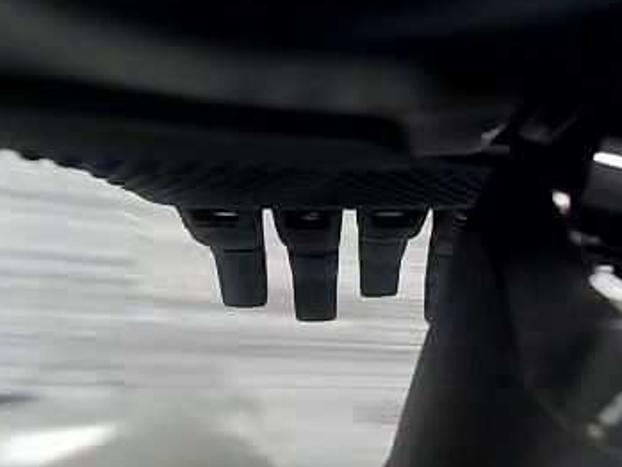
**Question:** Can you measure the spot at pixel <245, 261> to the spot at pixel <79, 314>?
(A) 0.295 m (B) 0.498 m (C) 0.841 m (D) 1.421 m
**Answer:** (B) 0.498 m

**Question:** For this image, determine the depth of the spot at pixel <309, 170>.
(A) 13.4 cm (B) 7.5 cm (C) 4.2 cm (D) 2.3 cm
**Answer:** (B) 7.5 cm

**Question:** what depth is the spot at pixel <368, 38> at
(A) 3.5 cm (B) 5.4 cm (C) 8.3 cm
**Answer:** (B) 5.4 cm

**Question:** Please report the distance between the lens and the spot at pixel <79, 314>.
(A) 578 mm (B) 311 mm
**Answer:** (A) 578 mm

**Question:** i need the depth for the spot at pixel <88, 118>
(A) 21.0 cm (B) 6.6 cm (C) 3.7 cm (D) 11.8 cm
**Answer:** (B) 6.6 cm

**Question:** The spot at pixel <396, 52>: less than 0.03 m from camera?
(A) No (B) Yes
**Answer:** (A) No

